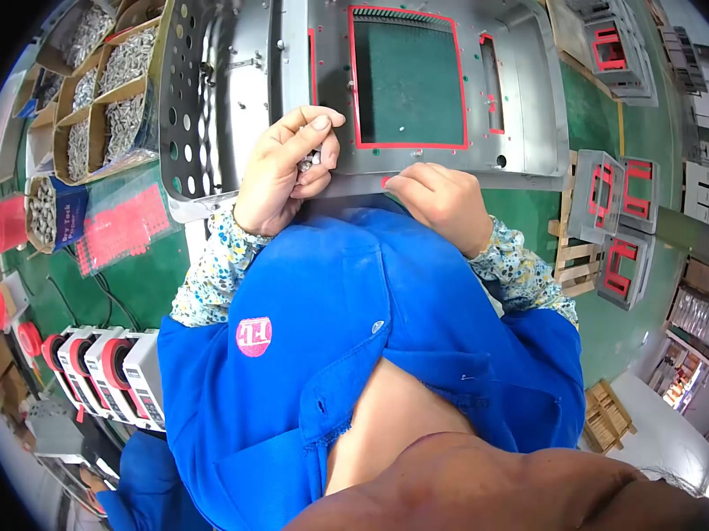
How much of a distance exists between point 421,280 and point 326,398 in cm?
11.3

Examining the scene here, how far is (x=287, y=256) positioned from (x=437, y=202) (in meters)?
0.133

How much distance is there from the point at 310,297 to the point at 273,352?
0.155 feet

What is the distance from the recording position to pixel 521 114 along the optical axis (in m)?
0.406

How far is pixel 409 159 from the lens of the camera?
1.333ft

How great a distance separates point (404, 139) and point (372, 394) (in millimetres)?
465

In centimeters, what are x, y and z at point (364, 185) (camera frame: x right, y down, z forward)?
(1.1, -9.1, 30.0)

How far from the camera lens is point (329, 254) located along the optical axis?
0.211 m

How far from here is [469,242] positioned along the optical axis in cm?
25.1

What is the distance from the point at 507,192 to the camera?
4.727 ft

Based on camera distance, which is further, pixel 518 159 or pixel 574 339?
pixel 518 159

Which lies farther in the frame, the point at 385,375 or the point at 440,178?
the point at 440,178

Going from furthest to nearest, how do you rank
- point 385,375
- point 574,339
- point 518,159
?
point 518,159
point 574,339
point 385,375

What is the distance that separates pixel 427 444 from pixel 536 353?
0.194m

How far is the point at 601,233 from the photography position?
129.7 centimetres

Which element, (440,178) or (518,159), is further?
(518,159)

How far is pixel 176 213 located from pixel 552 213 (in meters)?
1.970

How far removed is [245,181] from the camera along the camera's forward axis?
19.8 cm

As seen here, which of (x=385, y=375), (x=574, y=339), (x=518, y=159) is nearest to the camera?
(x=385, y=375)

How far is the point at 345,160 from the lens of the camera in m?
0.388

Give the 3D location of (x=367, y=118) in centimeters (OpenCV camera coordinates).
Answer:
(1.9, -27.5, 45.8)

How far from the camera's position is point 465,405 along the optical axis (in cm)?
14.1

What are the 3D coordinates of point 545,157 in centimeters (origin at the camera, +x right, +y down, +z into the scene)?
(39.0, -23.2, 43.1)
